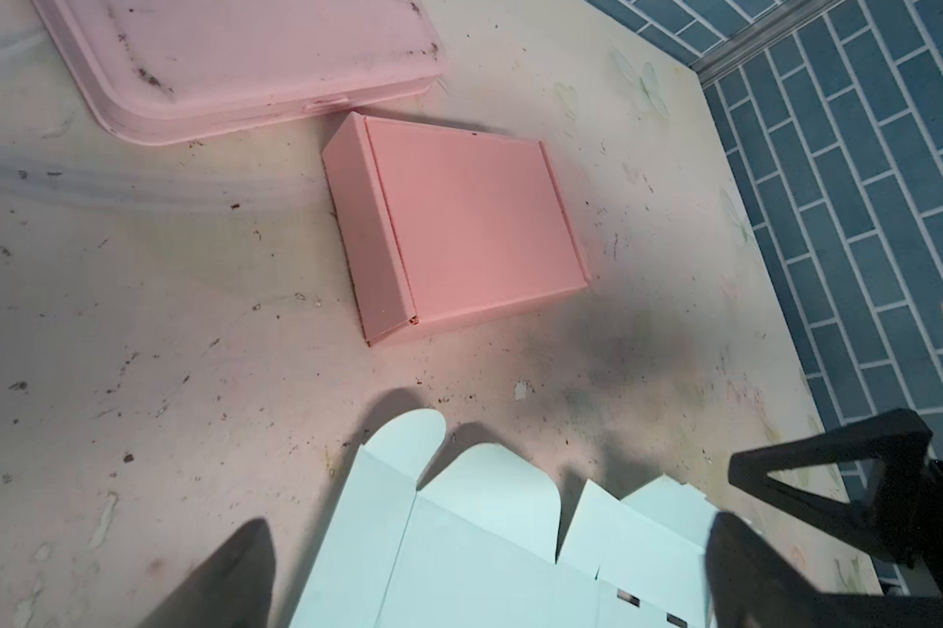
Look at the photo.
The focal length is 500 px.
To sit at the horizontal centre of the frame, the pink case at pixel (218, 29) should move right.
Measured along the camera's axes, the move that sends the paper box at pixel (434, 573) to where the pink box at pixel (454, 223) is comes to 0.7 cm to the right, 16.0 cm up and 2.7 cm forward.
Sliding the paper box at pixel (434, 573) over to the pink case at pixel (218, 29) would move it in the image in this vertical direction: up.
